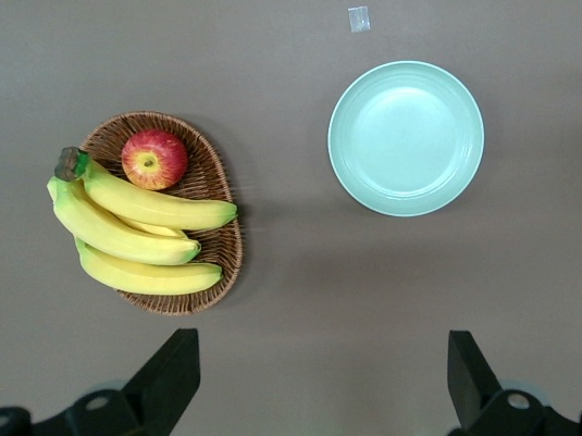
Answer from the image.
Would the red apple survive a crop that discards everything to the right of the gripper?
yes
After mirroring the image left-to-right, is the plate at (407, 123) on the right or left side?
left
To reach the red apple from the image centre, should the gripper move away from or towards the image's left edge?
towards
